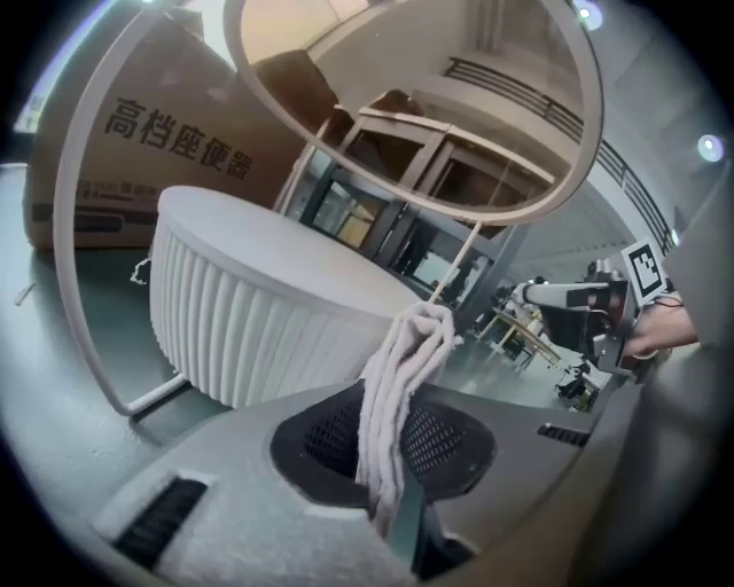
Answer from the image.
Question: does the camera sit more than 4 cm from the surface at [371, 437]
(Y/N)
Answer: Y

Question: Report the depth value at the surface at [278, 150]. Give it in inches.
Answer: 16.5 in

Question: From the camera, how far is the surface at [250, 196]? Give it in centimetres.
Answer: 44.5 cm

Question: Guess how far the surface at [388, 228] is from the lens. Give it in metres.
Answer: 0.577 m

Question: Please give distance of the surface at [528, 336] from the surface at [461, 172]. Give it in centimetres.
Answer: 253.0 cm

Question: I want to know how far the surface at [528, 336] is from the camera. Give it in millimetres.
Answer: 1904 mm

